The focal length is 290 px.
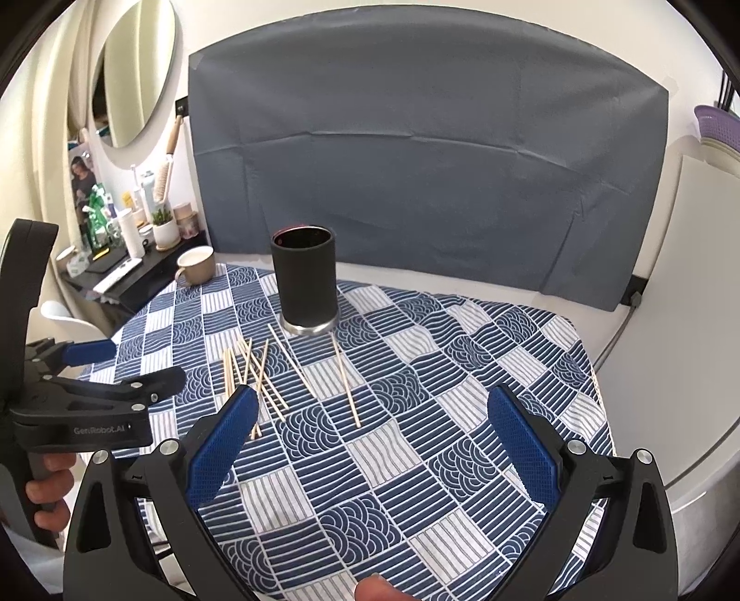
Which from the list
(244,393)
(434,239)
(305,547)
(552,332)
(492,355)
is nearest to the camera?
(244,393)

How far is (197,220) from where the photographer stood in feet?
2.322

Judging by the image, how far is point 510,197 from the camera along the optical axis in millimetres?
497

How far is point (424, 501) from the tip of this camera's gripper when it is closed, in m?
0.244

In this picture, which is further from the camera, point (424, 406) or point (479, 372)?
point (479, 372)

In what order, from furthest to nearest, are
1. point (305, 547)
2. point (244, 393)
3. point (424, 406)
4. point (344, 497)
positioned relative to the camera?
point (424, 406)
point (344, 497)
point (305, 547)
point (244, 393)

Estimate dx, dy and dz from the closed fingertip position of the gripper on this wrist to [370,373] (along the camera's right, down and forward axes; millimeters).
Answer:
(0, 66, 301)

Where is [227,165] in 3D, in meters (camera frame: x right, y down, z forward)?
(-0.362, -0.362, 0.599)

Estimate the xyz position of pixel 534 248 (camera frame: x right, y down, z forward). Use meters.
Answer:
(0.365, -0.128, 0.545)

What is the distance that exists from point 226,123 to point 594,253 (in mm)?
929

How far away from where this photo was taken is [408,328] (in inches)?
20.42

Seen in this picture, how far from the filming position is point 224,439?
79mm

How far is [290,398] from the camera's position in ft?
1.268

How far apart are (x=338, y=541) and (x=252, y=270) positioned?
60.7cm

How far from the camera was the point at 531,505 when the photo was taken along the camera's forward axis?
9.65 inches

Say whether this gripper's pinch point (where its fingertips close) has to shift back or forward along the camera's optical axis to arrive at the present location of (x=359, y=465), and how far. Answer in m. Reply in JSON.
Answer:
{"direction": "forward", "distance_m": 0.181}

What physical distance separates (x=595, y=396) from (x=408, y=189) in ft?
1.782

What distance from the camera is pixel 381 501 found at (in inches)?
10.68

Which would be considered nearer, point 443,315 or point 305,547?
point 305,547

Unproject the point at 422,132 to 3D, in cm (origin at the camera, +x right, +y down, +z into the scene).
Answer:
(10.2, -33.5, 47.0)

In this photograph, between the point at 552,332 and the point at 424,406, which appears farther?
the point at 552,332

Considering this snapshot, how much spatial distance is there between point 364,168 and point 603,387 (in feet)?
3.036

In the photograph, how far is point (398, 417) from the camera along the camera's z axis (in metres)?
0.368

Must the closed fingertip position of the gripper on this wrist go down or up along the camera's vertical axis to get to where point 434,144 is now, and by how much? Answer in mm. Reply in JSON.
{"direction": "up", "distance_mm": 350}

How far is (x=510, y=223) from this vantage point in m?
0.529

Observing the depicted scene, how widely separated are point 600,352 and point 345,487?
2.631ft

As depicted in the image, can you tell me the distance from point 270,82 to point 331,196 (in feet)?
1.035
